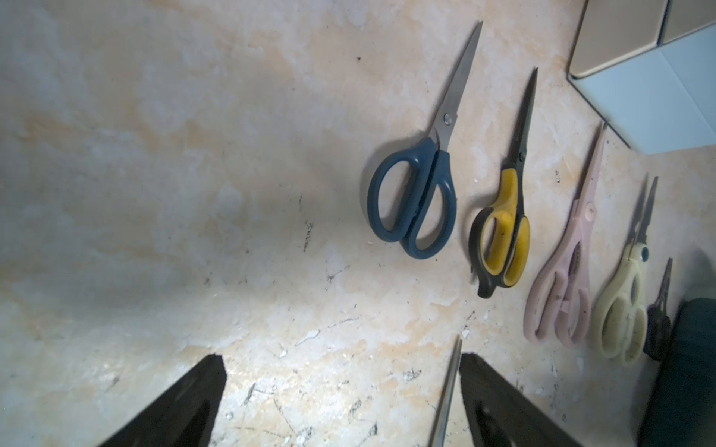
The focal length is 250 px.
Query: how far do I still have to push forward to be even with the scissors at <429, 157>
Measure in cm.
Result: 9.8
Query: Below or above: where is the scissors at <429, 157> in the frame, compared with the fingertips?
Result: above
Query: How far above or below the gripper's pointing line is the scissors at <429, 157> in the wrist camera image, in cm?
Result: 5.2 up
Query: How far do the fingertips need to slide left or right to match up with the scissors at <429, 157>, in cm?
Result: 5.1 right
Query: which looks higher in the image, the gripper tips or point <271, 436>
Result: the gripper tips
